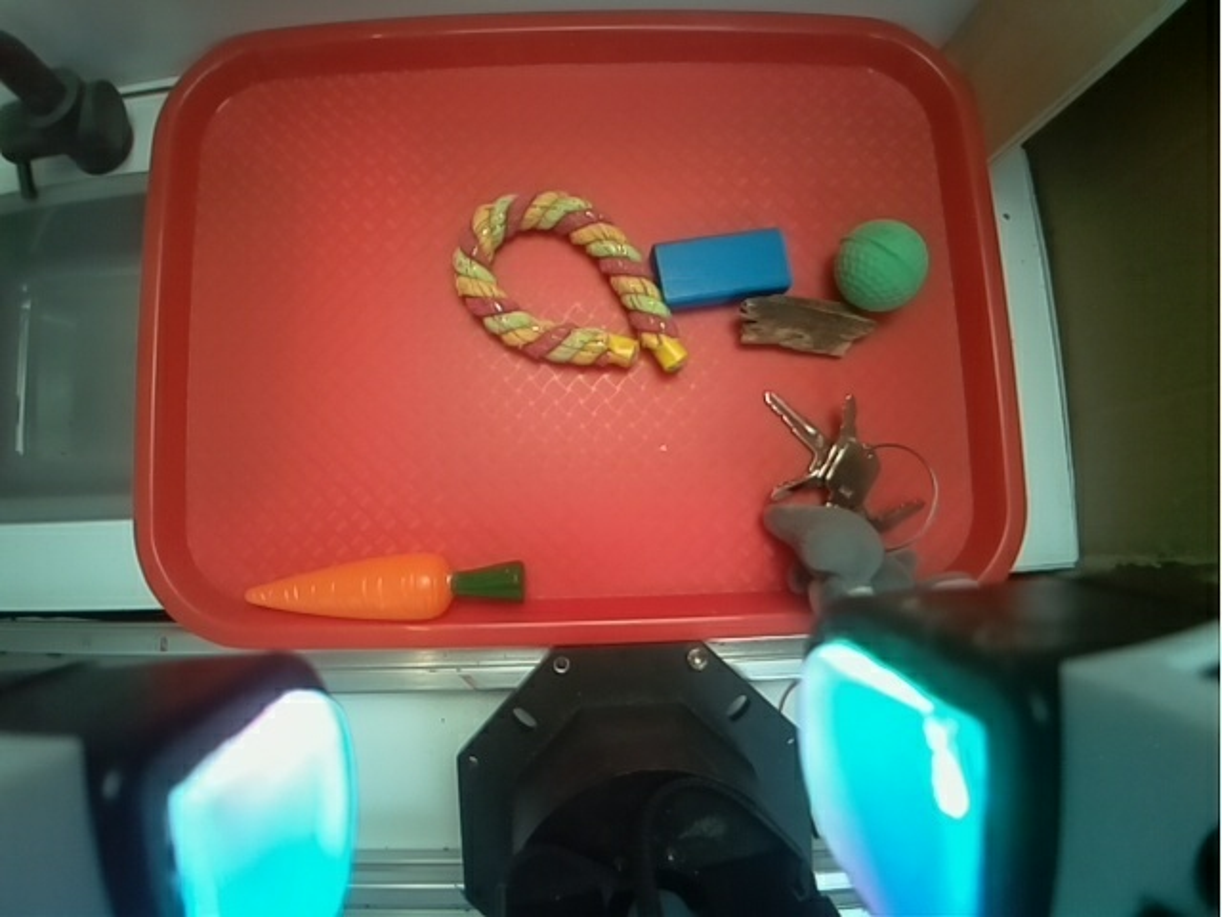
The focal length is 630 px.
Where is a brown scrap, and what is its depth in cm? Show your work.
Position in the image: (802, 325)
Opposite edges: (739, 315), (867, 334)
Size in pixels = sqrt((867 - 739)**2 + (334 - 315)**2) = 129 px
True size ~ 6.2 cm
Depth = focal length * true size / size in pixels = 630 * 6.2 / 129 = 30.3 cm
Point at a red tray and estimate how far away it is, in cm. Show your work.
Position in the image: (327, 423)
Opposite edges: (140, 343), (1002, 316)
Size in pixels = sqrt((1002 - 140)**2 + (343 - 316)**2) = 862 px
True size ~ 40.0 cm
Depth = focal length * true size / size in pixels = 630 * 40.0 / 862 = 29.2 cm
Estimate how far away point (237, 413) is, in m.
0.287
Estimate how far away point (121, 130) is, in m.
0.294
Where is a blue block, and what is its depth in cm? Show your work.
Position in the image: (720, 264)
Opposite edges: (656, 279), (790, 260)
Size in pixels = sqrt((790 - 656)**2 + (279 - 260)**2) = 135 px
True size ~ 6.3 cm
Depth = focal length * true size / size in pixels = 630 * 6.3 / 135 = 29.4 cm
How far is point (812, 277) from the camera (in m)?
0.300
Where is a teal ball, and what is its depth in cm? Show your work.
Position in the image: (879, 264)
Opposite edges: (882, 220), (882, 312)
Size in pixels = 312 - 220 = 92 px
True size ~ 4.1 cm
Depth = focal length * true size / size in pixels = 630 * 4.1 / 92 = 28.1 cm
